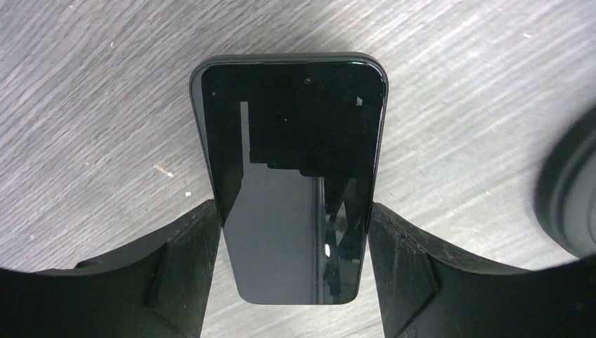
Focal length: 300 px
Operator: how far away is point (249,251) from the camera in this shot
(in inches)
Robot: Measured from the camera, point (249,251) is 5.8 in away.
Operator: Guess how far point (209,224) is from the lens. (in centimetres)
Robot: Point (209,224) sits 12.3 cm from the camera.
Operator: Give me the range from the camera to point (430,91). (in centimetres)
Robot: The camera is separated from point (430,91) by 14.0 cm.
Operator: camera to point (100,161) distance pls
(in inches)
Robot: The camera sees point (100,161) at a depth of 6.3 in.
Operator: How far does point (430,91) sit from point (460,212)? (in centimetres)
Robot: The distance from point (460,212) to point (430,91) is 7.5 cm.
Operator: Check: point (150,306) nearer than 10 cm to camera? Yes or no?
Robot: Yes.
